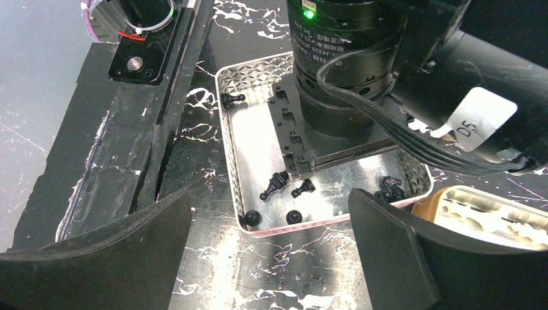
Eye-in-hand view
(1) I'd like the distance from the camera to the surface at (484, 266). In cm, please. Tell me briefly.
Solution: 5.5 cm from the camera.
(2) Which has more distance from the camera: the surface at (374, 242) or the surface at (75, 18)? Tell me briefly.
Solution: The surface at (75, 18), I'd say.
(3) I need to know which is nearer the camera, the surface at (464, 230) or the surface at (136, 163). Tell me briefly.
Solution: Should be the surface at (464, 230).
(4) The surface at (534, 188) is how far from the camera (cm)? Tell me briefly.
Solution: 27.3 cm or so.
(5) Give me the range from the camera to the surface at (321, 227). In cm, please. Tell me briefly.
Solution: Estimated at 27.7 cm.
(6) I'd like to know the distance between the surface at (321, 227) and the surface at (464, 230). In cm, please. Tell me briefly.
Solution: About 13.3 cm apart.
